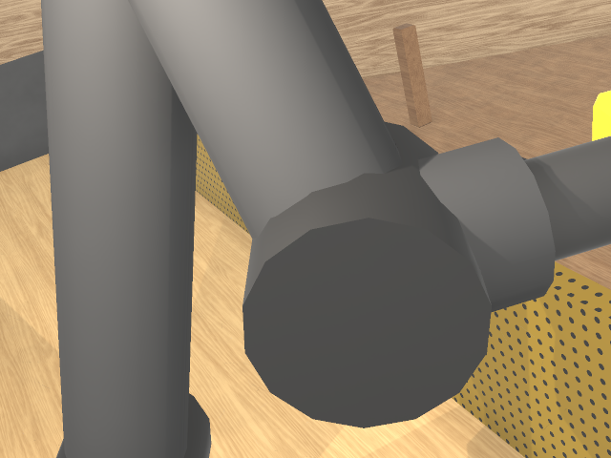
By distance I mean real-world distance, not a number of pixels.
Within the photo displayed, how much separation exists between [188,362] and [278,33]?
22.6 cm

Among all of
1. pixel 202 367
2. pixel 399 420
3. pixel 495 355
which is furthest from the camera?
pixel 202 367

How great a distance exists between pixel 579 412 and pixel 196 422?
0.24 metres

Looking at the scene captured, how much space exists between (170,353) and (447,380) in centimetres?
18.0

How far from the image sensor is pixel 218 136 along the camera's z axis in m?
0.35

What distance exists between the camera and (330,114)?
0.34 meters

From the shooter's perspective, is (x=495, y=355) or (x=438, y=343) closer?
(x=438, y=343)

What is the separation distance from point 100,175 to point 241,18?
0.371 feet

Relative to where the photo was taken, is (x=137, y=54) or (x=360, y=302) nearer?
(x=360, y=302)

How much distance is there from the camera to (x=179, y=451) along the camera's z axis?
1.667 ft

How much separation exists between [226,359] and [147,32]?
20.73 inches

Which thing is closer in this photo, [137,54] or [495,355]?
[137,54]

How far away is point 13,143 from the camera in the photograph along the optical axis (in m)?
1.49

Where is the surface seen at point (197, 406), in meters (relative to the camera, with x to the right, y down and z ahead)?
(-0.069, 0.114, 0.566)

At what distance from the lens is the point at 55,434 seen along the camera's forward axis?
803 mm

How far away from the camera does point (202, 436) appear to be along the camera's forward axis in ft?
1.83

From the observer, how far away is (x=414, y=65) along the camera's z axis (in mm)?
2917

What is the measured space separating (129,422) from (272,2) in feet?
0.81

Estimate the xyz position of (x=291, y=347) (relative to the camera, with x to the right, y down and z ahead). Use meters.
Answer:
(-0.005, 0.044, 0.331)

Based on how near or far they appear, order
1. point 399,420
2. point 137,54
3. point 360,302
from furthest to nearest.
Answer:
point 137,54 > point 399,420 > point 360,302

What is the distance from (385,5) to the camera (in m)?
3.44

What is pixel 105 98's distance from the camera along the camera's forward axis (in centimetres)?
38.7

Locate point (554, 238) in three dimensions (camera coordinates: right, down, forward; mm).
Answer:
(102, 4, 363)
